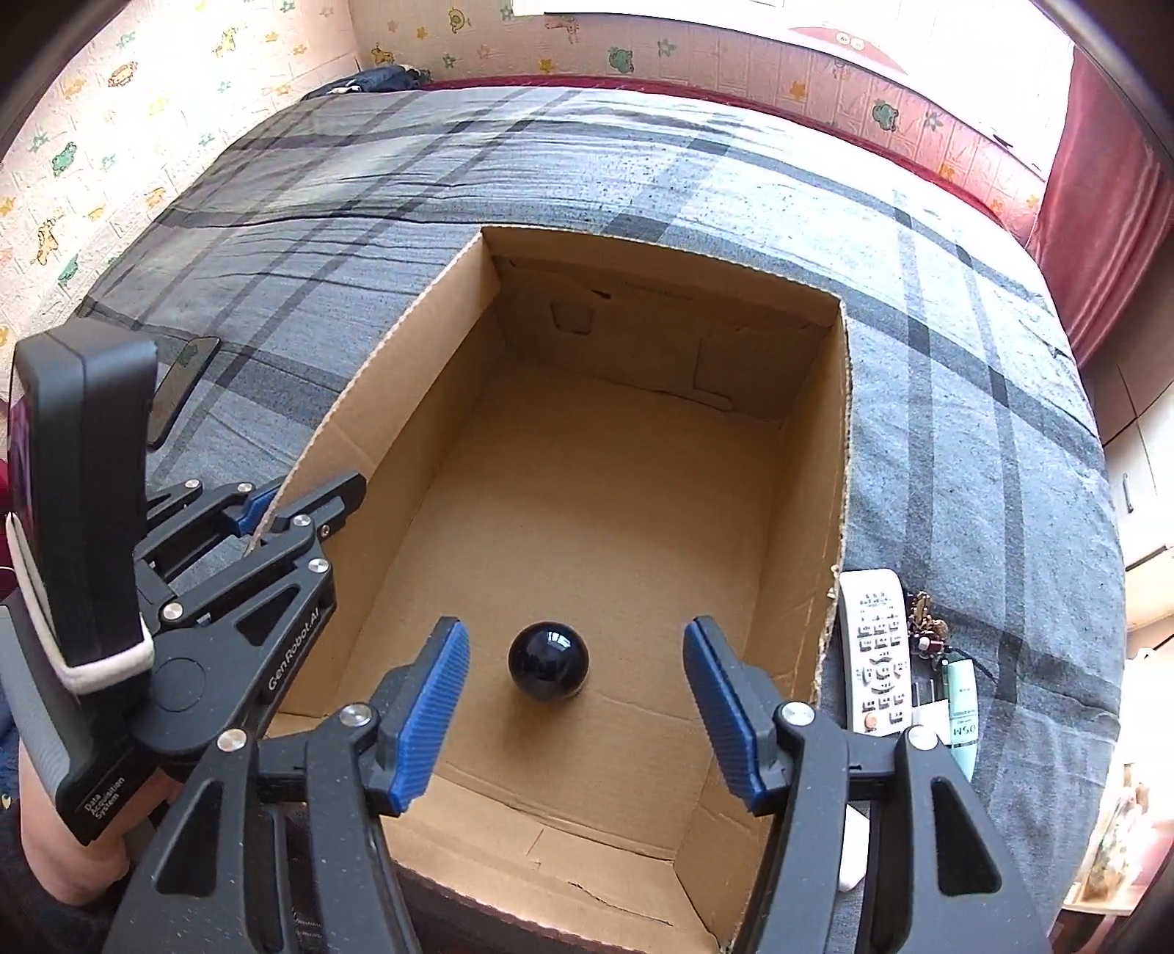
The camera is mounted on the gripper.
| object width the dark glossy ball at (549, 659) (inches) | 1.5 |
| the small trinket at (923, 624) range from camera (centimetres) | 22.2 |
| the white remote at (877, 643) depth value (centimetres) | 21.1 |
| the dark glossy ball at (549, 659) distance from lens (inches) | 7.7 |
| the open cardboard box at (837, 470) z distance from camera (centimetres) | 16.0 |
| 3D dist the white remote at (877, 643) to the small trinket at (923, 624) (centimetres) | 5.1 |
